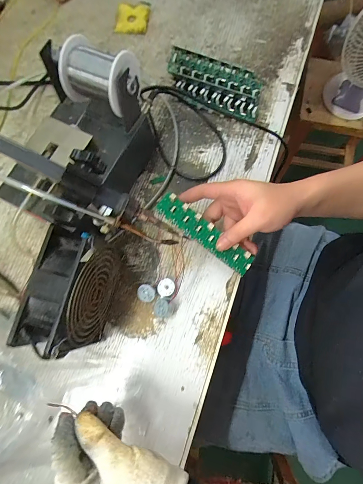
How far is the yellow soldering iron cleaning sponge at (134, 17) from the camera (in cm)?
46.5
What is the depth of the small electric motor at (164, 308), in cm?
34.8
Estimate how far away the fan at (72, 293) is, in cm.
30.3
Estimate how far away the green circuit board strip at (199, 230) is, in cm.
33.3
